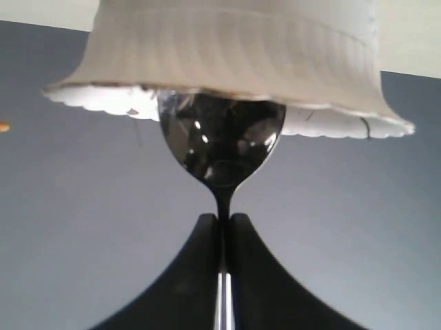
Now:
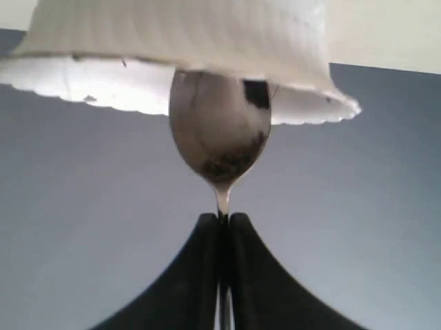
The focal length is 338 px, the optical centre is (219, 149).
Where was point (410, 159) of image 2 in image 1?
[391, 158]
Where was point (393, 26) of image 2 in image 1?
[402, 35]
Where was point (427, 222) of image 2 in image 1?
[406, 219]
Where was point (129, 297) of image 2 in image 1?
[113, 301]
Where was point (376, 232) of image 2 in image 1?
[359, 229]
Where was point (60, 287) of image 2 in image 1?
[40, 294]
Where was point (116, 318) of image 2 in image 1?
on the gripper
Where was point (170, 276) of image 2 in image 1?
on the gripper
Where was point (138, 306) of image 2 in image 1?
on the gripper
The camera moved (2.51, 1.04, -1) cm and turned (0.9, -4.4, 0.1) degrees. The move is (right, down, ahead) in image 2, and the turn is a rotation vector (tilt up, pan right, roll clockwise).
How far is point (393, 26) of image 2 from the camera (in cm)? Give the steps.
Match in image 1: (402, 35)
Lens distortion: small
Corrected for the turn = (402, 35) rotated by (-0.9, 4.4, -0.1) degrees = (436, 35)
Shift in x = 436 − 393 = 43 px
Pixels from centre = 436 − 219 = 217 px
Depth = (focal length × move right − pixels from centre × move ahead) ÷ shift = (338 × 2.51 − 217 × (-1)) ÷ 43 = (848.38 − (-217)) ÷ 43 = 1065.38 ÷ 43 = 24.8 cm
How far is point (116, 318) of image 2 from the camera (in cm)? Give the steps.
Match in image 1: it moves with the camera, so can't triangulate
Depth by eye ≈ 6.1 cm
